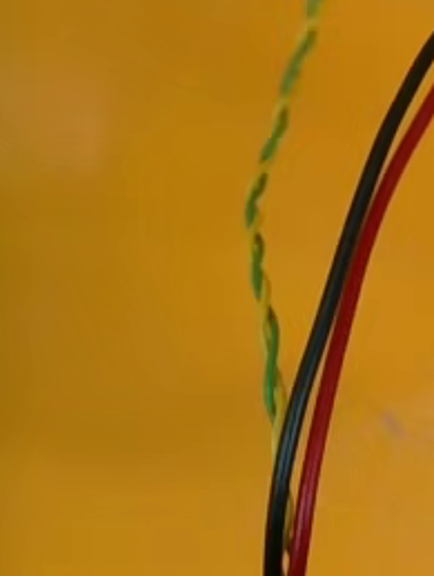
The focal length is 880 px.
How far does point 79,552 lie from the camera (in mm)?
272

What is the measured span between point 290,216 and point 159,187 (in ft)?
0.103

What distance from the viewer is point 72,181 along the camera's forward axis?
21.0 centimetres

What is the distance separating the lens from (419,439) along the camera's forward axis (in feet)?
0.756

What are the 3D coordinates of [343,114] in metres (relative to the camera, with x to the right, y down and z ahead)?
(0.028, -0.038, 0.191)

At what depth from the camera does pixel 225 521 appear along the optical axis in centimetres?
25.6

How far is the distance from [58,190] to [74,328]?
39 mm

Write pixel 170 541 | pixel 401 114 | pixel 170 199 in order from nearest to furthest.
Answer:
1. pixel 401 114
2. pixel 170 199
3. pixel 170 541

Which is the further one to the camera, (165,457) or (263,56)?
(165,457)

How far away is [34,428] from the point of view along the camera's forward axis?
0.250m

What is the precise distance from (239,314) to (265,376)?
1.8cm

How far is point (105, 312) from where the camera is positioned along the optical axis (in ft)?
0.745

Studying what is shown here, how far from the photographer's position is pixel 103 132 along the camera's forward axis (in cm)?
20.3

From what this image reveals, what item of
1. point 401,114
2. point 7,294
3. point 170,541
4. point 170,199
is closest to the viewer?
point 401,114

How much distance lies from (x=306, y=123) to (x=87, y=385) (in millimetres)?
95

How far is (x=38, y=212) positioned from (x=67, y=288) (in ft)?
0.070

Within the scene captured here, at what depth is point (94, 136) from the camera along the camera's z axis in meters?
0.204

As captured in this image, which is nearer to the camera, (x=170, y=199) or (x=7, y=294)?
(x=170, y=199)

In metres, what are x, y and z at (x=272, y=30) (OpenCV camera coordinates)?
(0.012, -0.055, 0.184)

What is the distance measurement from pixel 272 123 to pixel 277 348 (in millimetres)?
56

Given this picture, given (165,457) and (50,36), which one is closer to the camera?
(50,36)

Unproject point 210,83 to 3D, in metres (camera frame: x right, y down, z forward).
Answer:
(-0.001, -0.045, 0.192)

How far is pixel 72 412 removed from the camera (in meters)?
0.245
